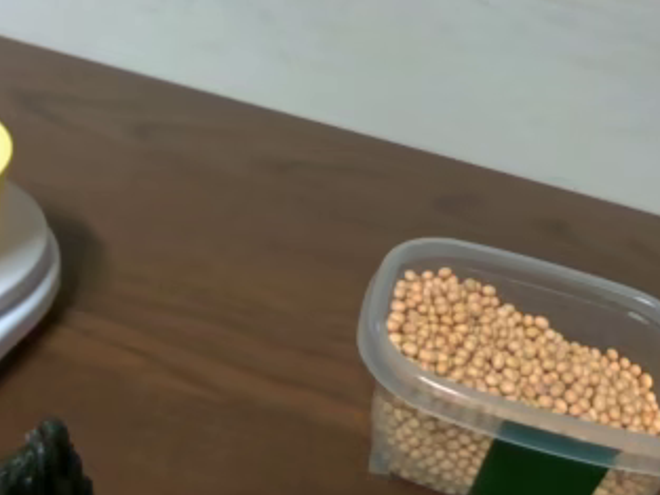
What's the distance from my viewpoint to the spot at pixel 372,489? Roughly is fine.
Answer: 0.29 meters.
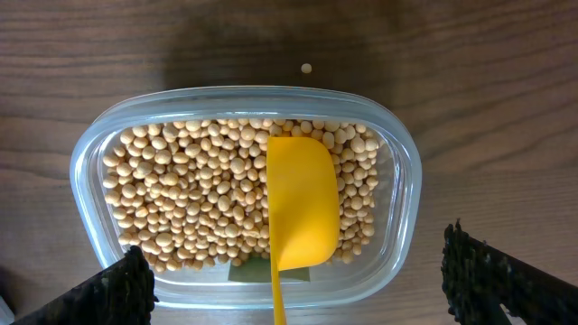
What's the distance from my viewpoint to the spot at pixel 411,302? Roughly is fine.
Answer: 0.27 meters.
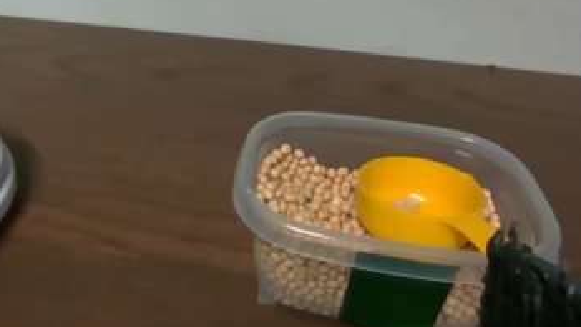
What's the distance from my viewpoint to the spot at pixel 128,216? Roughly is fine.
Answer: 0.36 meters.
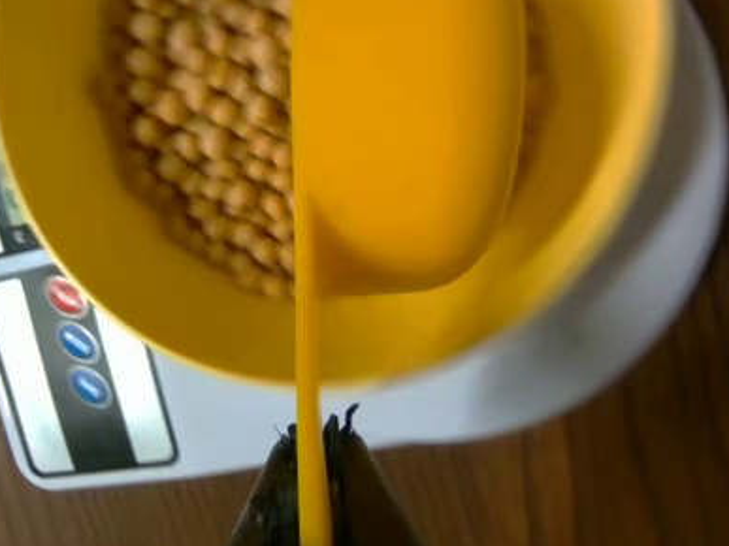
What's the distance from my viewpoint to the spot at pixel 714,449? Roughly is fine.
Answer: 0.20 meters.
